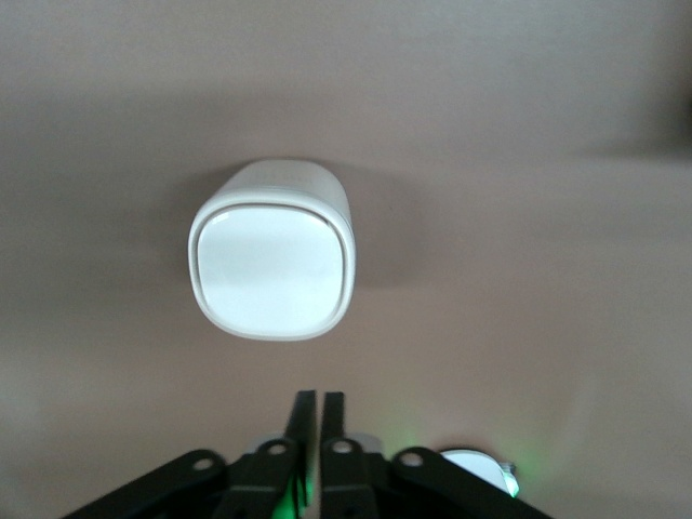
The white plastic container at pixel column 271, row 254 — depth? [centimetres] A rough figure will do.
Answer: 32 cm
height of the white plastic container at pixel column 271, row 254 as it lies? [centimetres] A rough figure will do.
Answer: 14 cm
